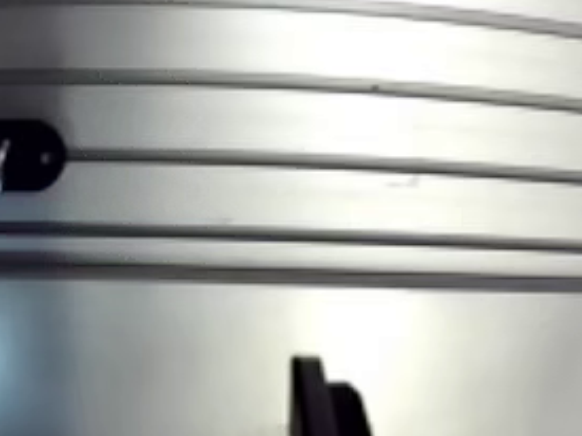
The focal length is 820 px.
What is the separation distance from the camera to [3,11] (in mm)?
468

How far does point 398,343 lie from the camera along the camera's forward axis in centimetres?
55.5

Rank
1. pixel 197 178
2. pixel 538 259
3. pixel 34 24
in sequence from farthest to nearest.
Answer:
1. pixel 538 259
2. pixel 197 178
3. pixel 34 24

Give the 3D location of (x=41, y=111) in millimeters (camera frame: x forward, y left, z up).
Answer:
(491, 156, 69)

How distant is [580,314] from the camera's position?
0.56 metres

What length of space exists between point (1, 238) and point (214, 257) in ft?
0.47

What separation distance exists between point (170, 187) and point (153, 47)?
9.0 cm

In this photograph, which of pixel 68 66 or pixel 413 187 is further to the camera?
pixel 413 187

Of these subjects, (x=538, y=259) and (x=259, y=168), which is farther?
(x=538, y=259)

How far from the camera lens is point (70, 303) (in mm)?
523

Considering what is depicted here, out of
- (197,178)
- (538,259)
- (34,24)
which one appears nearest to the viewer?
(34,24)

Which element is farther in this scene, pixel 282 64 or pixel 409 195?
pixel 409 195

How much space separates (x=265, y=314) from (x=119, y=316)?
9.7cm

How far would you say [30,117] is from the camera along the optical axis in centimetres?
49.2

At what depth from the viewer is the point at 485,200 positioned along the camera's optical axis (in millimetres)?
537

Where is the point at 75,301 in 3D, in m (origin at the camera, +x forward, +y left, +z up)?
(0.523, 0.143, -0.055)

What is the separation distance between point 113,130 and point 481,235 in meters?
0.26

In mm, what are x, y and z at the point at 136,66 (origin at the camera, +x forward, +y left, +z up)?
(488, 94, 94)

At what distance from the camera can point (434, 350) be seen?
0.56 metres

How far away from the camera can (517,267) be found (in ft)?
1.82

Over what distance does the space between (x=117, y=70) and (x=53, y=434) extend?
26.4 cm

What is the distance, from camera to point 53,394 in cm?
54.3

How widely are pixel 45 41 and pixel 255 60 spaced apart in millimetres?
130
